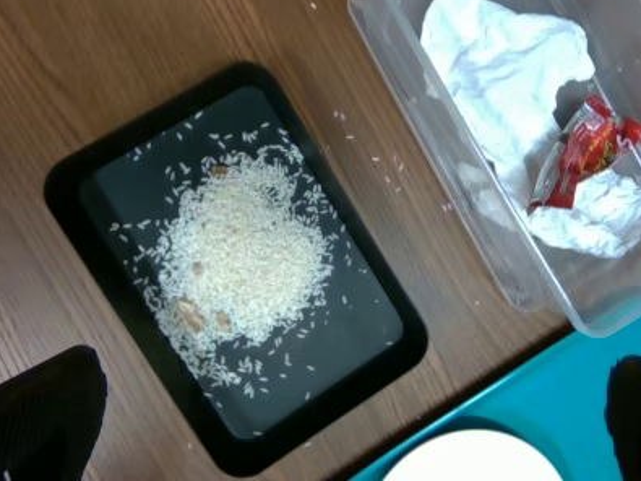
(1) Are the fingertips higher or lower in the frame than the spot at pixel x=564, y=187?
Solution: The fingertips are lower in the frame.
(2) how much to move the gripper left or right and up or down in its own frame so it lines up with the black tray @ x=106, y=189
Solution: Move the gripper 197 mm to the left and 107 mm down.
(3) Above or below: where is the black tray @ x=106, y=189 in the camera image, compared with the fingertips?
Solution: In the camera image, the black tray @ x=106, y=189 is above the fingertips.
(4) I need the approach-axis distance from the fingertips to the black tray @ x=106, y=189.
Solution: Around 297 mm to go.
